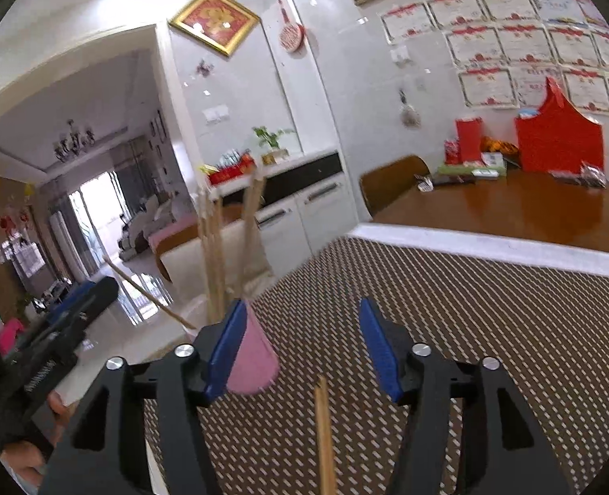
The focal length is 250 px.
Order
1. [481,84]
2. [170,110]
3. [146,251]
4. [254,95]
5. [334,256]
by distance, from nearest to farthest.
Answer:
[334,256], [481,84], [170,110], [254,95], [146,251]

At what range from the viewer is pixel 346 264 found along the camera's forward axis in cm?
47.2

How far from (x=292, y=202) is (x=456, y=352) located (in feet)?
3.92

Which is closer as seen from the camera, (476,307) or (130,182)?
(476,307)

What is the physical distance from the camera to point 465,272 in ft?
1.11

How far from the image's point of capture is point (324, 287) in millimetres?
428

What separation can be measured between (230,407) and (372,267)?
32.6 centimetres

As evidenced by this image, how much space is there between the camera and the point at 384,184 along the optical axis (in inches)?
33.00

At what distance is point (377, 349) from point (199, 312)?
248 mm

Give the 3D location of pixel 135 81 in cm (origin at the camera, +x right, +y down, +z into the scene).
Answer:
(-222.1, -214.5, 214.1)

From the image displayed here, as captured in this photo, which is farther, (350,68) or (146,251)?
(146,251)

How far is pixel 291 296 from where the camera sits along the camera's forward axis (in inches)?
16.89

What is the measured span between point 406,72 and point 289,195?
91.7cm

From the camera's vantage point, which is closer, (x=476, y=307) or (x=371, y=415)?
(x=371, y=415)

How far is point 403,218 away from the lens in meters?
0.59

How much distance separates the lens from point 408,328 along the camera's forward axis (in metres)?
0.29

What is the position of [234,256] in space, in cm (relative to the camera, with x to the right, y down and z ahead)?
(-26.9, 3.4, 93.1)

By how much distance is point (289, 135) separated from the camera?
5.353ft

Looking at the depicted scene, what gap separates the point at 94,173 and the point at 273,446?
5.60 metres

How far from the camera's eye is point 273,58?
1427mm

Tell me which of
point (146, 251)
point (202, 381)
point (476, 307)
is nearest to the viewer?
point (202, 381)

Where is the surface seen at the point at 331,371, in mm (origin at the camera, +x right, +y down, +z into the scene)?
(31, 146, 267)

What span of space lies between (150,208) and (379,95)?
4.49 meters
